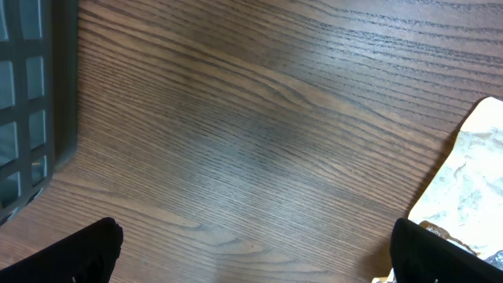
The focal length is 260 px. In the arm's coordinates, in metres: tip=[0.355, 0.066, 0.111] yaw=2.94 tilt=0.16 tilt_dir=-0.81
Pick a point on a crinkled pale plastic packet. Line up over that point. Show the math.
Crinkled pale plastic packet: pixel (460, 203)
Where the gripper would land: (270, 133)
Gap right in the picture ≈ 0.147 m
Gap up in the picture ≈ -0.045 m
Picture right, in the arm's axes = (cos(yaw), sin(yaw)) = (cos(2.94), sin(2.94)) = (-0.980, 0.200)
Picture up, in the arm's axes = (-sin(yaw), cos(yaw)) = (-0.200, -0.980)
Move = gap right × picture right + gap up × picture up = 0.147 × (-0.980, 0.200) + (-0.045) × (-0.200, -0.980) = (-0.135, 0.073) m
Goal = tip + move = (0.355, 0.066) + (-0.135, 0.073) = (0.220, 0.139) m
Length of the move = √((-0.135)² + 0.073²) = 0.153 m
Already lined up (within 0.02 m)? 0.153 ≥ 0.02, so no
